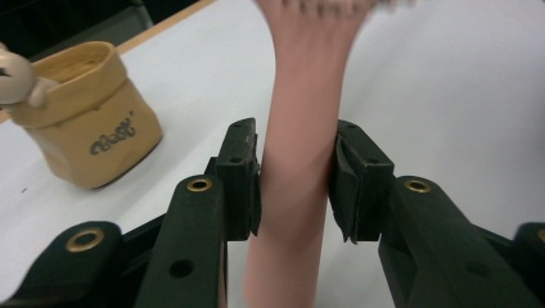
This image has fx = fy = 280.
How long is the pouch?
about 10.0 cm
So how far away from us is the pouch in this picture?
about 17.8 cm
